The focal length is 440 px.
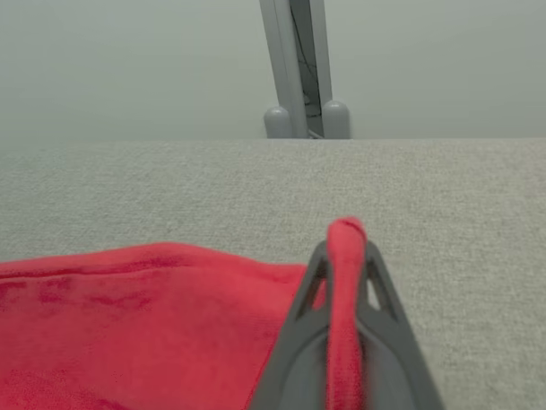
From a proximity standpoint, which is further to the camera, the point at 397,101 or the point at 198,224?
the point at 397,101

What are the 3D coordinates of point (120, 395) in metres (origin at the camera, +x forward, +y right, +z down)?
(0.155, -0.053, 0.066)

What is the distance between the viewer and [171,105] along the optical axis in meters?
0.714

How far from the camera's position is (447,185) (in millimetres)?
242

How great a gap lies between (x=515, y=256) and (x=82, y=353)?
0.604 feet

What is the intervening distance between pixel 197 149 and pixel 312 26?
0.361m

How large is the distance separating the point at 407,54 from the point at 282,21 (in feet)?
0.554

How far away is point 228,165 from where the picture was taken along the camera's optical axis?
30.3 cm

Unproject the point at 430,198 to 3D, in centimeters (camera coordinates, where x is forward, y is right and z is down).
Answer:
(23.2, 8.6, -0.5)

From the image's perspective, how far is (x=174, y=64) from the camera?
67.6 cm

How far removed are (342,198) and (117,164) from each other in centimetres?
16.7

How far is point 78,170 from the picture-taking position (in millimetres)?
329

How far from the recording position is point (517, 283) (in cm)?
17.0

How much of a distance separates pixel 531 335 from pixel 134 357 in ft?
0.485

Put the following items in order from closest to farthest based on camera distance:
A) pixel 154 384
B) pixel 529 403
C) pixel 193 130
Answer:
1. pixel 529 403
2. pixel 154 384
3. pixel 193 130

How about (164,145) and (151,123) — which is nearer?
(164,145)

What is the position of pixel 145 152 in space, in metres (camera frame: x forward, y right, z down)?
(0.339, -0.088, -0.036)

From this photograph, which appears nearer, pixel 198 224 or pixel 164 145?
pixel 198 224

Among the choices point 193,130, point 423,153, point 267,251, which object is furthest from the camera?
point 193,130

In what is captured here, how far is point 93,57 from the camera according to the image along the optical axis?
0.703 meters

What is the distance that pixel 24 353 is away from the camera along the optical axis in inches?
7.05

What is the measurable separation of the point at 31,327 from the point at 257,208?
117mm

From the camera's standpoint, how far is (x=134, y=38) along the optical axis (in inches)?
26.32
